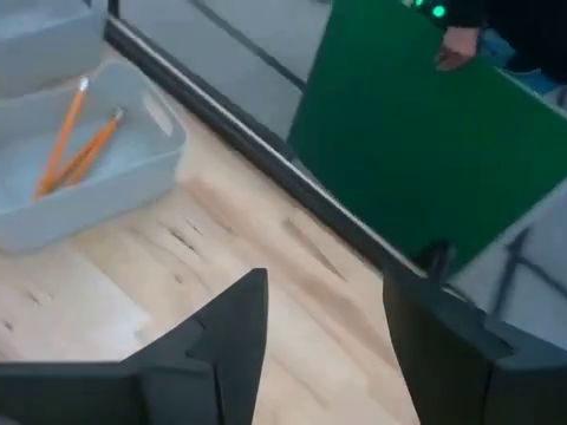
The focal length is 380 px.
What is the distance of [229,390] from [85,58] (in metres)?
0.537

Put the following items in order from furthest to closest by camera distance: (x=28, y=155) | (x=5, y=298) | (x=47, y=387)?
(x=28, y=155) > (x=5, y=298) > (x=47, y=387)

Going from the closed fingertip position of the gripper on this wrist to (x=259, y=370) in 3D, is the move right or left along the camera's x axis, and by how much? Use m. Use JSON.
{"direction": "left", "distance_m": 0.018}

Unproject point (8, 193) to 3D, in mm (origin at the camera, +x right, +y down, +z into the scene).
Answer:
(-269, -19, 378)

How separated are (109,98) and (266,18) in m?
2.278

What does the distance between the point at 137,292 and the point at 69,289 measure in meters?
0.059

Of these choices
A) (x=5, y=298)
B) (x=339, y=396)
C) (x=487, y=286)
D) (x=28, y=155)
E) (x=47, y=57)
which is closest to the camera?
(x=5, y=298)

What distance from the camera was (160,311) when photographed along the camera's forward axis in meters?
0.366

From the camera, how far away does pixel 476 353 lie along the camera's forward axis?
0.062m

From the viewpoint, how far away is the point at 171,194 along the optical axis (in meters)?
0.441

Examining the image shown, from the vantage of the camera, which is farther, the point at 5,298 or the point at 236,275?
the point at 236,275

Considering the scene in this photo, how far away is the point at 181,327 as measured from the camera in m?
0.071

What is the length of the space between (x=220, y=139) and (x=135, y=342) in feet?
0.905

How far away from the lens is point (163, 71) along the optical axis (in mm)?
528

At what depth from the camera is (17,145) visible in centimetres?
40.6

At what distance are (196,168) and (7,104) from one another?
0.195 meters

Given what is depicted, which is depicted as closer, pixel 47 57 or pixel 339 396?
pixel 339 396

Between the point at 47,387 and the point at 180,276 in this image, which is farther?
the point at 180,276

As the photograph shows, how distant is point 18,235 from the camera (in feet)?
1.066

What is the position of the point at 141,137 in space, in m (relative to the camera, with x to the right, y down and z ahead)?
(-0.169, -0.089, 0.458)

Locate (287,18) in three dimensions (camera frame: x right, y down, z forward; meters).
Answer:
(0.028, -1.273, 2.514)

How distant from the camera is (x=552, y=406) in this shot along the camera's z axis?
1.83 inches

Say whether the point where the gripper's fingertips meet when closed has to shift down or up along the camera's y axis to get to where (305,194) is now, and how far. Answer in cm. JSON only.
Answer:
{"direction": "up", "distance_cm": 4.2}

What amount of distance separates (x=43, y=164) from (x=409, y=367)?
1.417 ft

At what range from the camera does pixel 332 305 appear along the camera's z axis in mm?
430

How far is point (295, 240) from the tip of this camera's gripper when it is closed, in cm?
35.5

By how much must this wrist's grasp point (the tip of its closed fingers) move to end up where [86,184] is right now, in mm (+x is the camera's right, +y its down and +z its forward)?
(-177, -42, 215)
